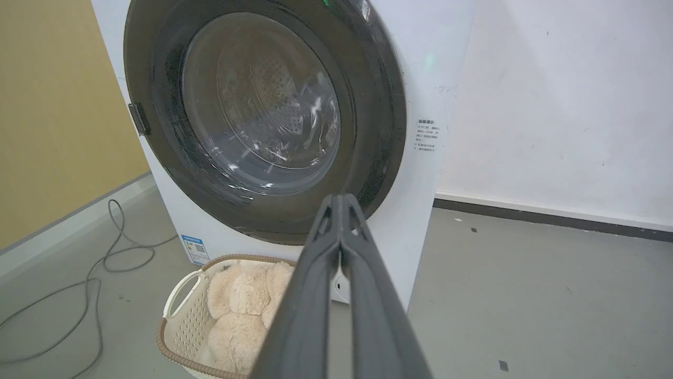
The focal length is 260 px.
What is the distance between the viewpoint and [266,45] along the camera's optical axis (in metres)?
0.397

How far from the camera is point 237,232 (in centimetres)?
60.2

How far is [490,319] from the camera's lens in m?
0.618

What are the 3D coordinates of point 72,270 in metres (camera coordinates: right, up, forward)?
(-0.814, -0.253, 0.764)

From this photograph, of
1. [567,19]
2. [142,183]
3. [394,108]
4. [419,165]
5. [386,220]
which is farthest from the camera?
[142,183]

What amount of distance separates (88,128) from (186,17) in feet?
2.752

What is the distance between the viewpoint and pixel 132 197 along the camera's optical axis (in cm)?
109.7

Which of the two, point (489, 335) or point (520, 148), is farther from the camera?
point (520, 148)

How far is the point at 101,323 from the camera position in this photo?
0.620m

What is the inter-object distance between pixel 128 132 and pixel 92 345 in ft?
2.612

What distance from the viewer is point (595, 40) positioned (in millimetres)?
616

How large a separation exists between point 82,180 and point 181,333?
0.807 m

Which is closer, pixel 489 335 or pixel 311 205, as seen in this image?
pixel 311 205

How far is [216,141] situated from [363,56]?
35.4cm

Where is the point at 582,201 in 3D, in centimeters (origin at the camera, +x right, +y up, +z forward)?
(82.3, -3.9, 81.8)

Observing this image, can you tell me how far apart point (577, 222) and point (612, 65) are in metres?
0.509

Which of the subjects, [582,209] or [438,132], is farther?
[582,209]

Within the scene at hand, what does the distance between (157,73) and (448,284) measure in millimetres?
820

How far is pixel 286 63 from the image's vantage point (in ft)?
1.346

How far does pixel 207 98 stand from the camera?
48.3 centimetres

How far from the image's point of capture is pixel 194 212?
61.2 cm

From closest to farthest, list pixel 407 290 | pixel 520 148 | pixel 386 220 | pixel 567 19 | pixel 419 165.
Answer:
1. pixel 419 165
2. pixel 386 220
3. pixel 407 290
4. pixel 567 19
5. pixel 520 148

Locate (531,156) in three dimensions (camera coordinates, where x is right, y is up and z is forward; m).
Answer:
(0.625, 0.104, 0.798)
